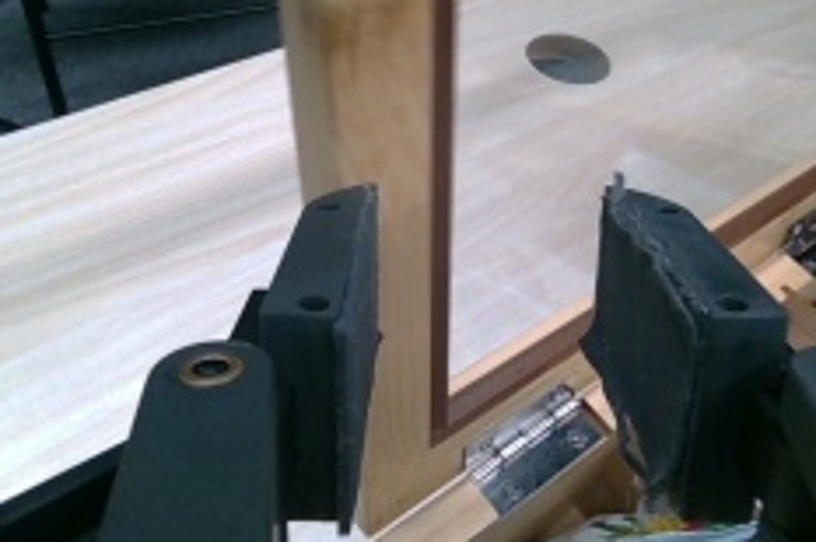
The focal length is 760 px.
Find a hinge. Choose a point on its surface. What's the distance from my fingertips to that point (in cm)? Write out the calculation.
Where the fingertips would meet: pixel (491, 263), depth: about 11.4 cm
Hinge: pixel (548, 435), depth: about 19.2 cm
Ahead = object depth - fingertip depth = 19.2 - 11.4 = 7.8 cm
Right of the fingertips: about 2.1 cm
Down from the fingertips: about 4.9 cm
Total distance = sqrt(ahead^2 + right^2 + down^2) = sqrt(7.8^2 + 2.1^2 + 4.9^2) = 9.4 cm
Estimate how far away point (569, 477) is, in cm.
19.1
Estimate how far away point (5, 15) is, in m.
1.422
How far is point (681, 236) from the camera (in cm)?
8.8
